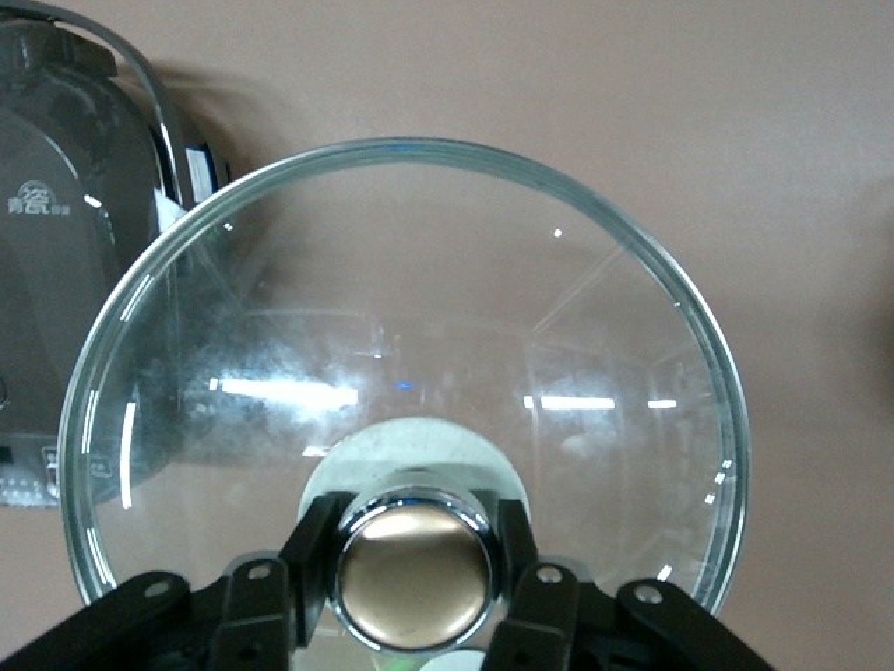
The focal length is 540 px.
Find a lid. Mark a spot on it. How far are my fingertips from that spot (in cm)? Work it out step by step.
Where the fingertips would meet: pixel (417, 546), depth ≈ 16.4 cm
Lid: pixel (629, 425), depth ≈ 21.9 cm
Ahead = object depth - fingertip depth = 21.9 - 16.4 = 5.5 cm
Right of the fingertips ≈ 8.3 cm
Down from the fingertips ≈ -2.8 cm
Distance = √(ahead² + right² + down²) = √(5.5² + 8.3² + (-2.8)²) = 10.3 cm
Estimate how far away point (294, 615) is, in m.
0.108
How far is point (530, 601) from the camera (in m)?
0.105
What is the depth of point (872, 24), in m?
0.479
